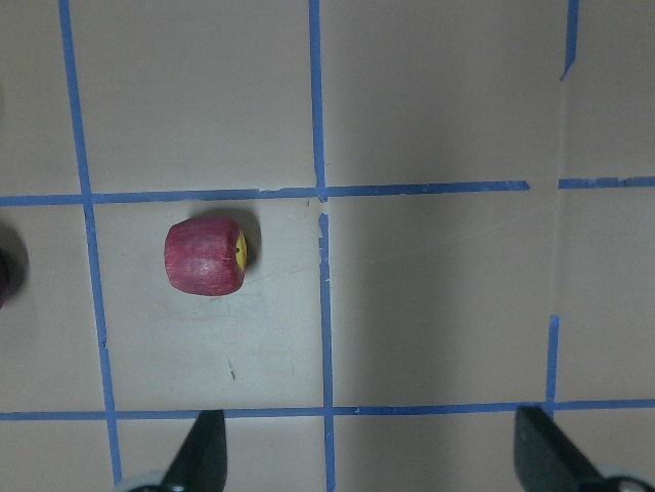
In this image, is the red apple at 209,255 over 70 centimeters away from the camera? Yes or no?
no
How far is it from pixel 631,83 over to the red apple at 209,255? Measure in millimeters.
430
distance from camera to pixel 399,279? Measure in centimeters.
49.0
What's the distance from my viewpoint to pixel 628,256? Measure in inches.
19.0
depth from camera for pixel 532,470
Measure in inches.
5.2
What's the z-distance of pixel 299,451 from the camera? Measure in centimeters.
52.6
